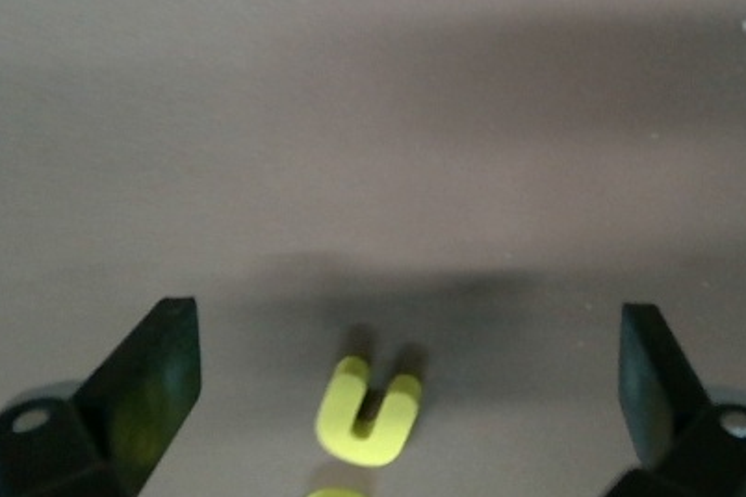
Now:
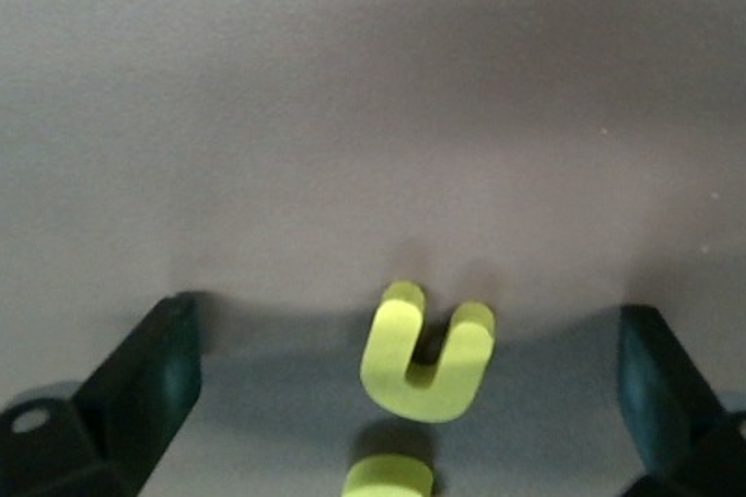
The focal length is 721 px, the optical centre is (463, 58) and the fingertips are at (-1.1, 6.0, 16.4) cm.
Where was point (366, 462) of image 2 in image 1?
[318, 493]
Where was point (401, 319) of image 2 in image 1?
[349, 387]
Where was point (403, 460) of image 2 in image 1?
[349, 494]
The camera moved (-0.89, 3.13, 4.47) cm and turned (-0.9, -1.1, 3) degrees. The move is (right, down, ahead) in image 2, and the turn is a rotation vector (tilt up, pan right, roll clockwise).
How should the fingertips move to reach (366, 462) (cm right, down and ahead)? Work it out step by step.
In image 1: (318, 493)
Lens distortion: small, but the shift is too small to rely on once the turn is undone
Depth ≈ 15.0 cm
Right of the camera = (x - centre x) × depth / focal length = (366 - 463) × 15.0 / 721 = -2.0 cm
Down from the camera = (y - centre y) × depth / focal length = (462 - 58) × 15.0 / 721 = 8.4 cm
Offset = (right, down, depth) - fingertips = (-2.0, 8.4, 15.0) - (-1.1, 6.0, 16.4) = (-0.9, 2.4, -1.4) cm
Would closing now pinch that exact spot? no
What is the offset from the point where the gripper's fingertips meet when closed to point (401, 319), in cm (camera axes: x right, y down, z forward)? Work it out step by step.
In image 1: (349, 387)
Lens distortion: small
With the camera's turn undone = (349, 387) rotated by (0.9, 1.1, -3) degrees = (381, 378)
Shift in y = 378 - 319 = 59 px
Pixels from centre = 378 - 58 = 320 px
Depth = (focal length × move down - pixels from centre × move ahead) / shift = (721 × 3.13 - 320 × 4.47) / 59 = (2256.73 - 1430.4) / 59 = 826.33 / 59 = 14.0 cm
Right of the camera = (x - centre x) × depth / focal length = (401 - 463) × 14.0 / 721 = -1.2 cm
Down from the camera = (y - centre y) × depth / focal length = (319 - 58) × 14.0 / 721 = 5.1 cm
Offset = (right, down, depth) - fingertips = (-1.2, 5.1, 14.0) - (-1.1, 6.0, 16.4) = (-0.1, -0.9, -2.4) cm
Would closing now pinch that exact spot? maybe
